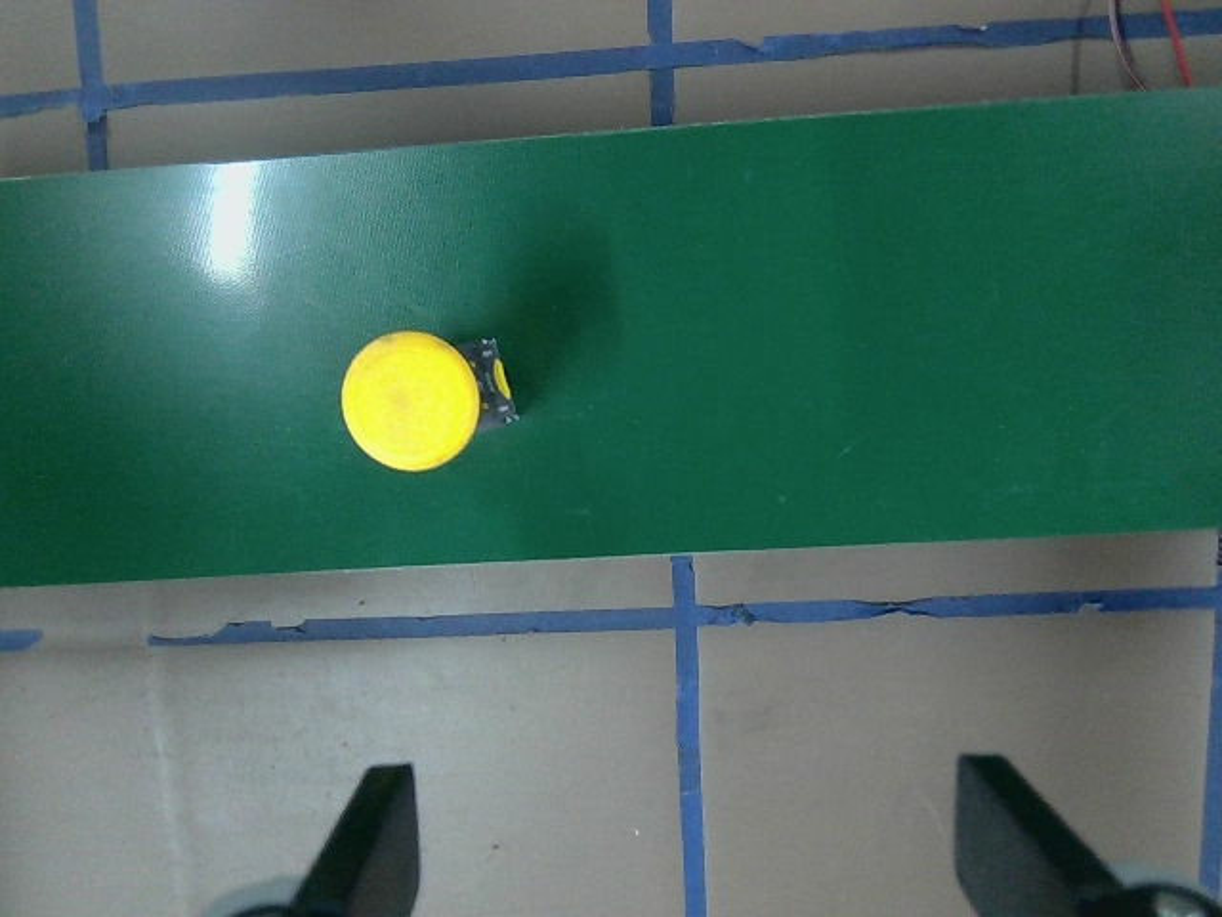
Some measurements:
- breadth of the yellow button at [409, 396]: 4 cm.
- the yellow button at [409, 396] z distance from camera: 26 cm.
